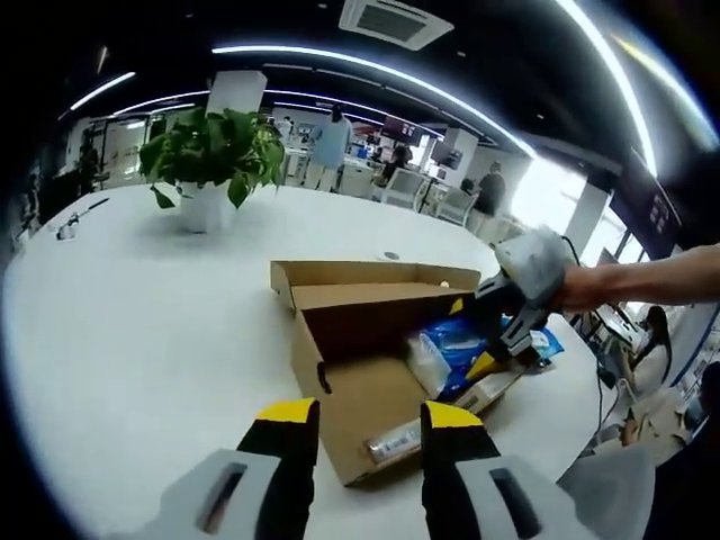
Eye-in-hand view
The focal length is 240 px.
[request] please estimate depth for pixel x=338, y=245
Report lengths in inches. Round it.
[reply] 22
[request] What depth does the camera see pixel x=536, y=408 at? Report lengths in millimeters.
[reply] 297
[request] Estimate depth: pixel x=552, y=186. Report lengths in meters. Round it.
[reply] 3.30
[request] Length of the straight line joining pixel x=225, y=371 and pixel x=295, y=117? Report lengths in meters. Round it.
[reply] 6.51
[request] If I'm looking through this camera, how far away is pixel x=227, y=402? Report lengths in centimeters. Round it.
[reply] 20
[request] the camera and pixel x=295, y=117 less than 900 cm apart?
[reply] Yes
